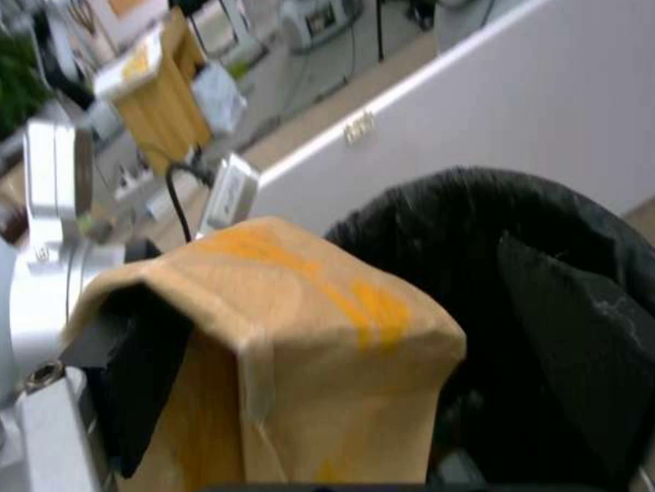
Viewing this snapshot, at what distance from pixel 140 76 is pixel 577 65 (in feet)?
6.261

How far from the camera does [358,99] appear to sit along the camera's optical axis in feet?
5.374

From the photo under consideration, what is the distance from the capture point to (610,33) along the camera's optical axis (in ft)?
1.749

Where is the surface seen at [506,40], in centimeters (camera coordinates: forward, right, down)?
(50.5, 25.4, -22.0)

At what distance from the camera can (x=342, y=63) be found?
200.3 cm

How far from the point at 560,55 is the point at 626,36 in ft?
0.356

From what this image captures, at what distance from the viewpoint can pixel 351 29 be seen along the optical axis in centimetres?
226.2

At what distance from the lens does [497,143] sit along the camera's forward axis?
1.880ft

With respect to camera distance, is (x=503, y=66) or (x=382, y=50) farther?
(x=382, y=50)

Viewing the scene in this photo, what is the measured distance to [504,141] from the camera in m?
0.574

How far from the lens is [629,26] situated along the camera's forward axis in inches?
21.03

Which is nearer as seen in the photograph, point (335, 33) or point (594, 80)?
point (594, 80)

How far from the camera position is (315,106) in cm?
183.6

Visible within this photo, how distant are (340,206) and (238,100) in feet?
6.474

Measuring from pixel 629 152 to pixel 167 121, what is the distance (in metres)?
2.040

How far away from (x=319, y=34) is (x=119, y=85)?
1.210 meters

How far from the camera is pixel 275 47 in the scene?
2930mm

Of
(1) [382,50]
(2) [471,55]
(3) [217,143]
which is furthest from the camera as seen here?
(3) [217,143]

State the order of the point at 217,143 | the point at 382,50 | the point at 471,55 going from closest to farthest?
the point at 471,55 < the point at 382,50 < the point at 217,143

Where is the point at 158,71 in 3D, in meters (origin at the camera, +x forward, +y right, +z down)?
(1.898, -0.902, -0.698)

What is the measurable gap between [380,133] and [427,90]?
0.080 m

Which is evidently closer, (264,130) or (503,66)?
(503,66)

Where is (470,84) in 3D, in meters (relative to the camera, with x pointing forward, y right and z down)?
(0.521, 0.210, -0.178)
